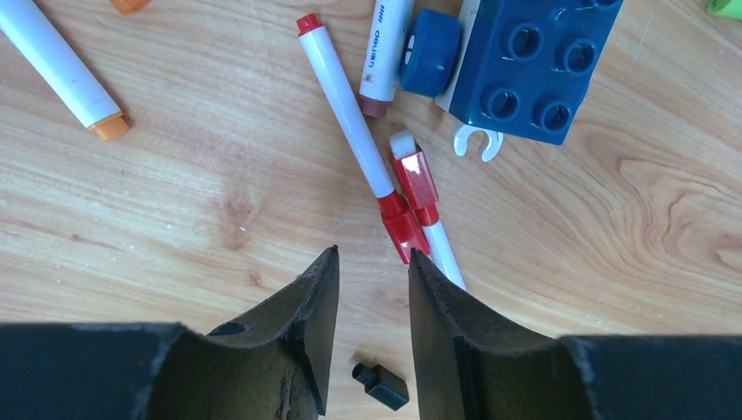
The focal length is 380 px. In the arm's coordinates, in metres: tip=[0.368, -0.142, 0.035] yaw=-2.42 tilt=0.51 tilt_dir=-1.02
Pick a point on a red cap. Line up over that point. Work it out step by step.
Red cap: at (397, 218)
Where the gripper would land: (369, 231)
Error right in the picture ~ 0.012 m
Error up in the picture ~ 0.009 m
Picture right, in the arm's axes = (cos(yaw), sin(yaw)) = (cos(-2.42), sin(-2.42)) = (-0.751, -0.661)
Picture up, in the arm's axes = (-sin(yaw), cos(yaw)) = (0.661, -0.751)
Move = error right * picture right + error up * picture up = 0.012 * (-0.751, -0.661) + 0.009 * (0.661, -0.751) = (-0.003, -0.015) m
Target = tip + move = (0.368, -0.142) + (-0.003, -0.015) = (0.365, -0.157) m
Length of the move = sqrt((-0.003)**2 + (-0.015)**2) = 0.015 m
Lined up before moving (within 0.02 m)? 0.015 < 0.02, so yes
